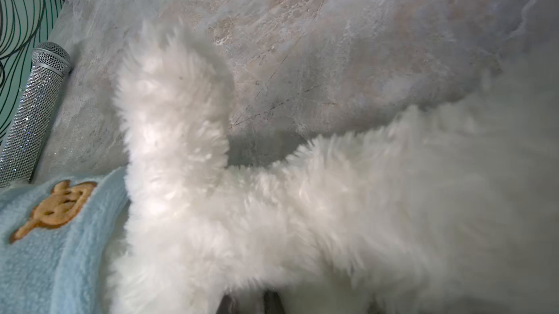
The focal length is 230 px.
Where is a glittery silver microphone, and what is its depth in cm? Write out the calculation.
Position in the image: (31, 116)
Edge pixels: (11, 182), (56, 44)
Span in the image = √((56 - 11)² + (182 - 44)²) = 145 px
Physical span ≈ 21.4 cm
Depth = focal length × physical span / span in the image = 230 × 21.4 / 145 = 33.9 cm
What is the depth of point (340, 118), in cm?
15.3
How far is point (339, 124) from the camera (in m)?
0.15
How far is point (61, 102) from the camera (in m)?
0.38
